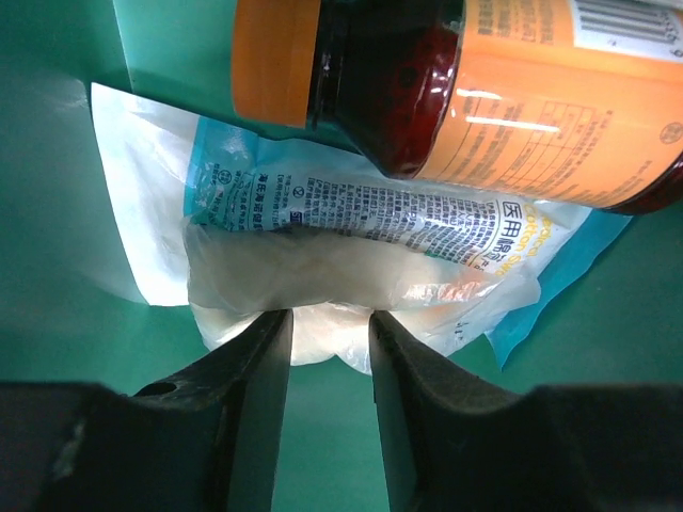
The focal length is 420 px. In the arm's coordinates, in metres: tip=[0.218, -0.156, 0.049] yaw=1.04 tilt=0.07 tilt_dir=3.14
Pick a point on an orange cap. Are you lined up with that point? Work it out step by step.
Orange cap: at (275, 31)
Where the gripper would land: (328, 312)
Gap right in the image ≈ -0.008 m
Gap up in the image ≈ 0.095 m
Image right, in the arm's axes = (cos(yaw), sin(yaw)) = (cos(1.04), sin(1.04)) = (0.506, 0.862)
Image up, in the arm's axes = (-sin(yaw), cos(yaw)) = (-0.862, 0.506)
Move = gap right · image right + gap up · image up = -0.008 · (0.506, 0.862) + 0.095 · (-0.862, 0.506) = (-0.086, 0.041) m
Target = tip + move = (0.218, -0.156) + (-0.086, 0.041) = (0.132, -0.115) m
Distance to move = √((-0.086)² + 0.041²) = 0.095 m
Lined up (within 0.02 m)? 0.095 ≥ 0.02, so no
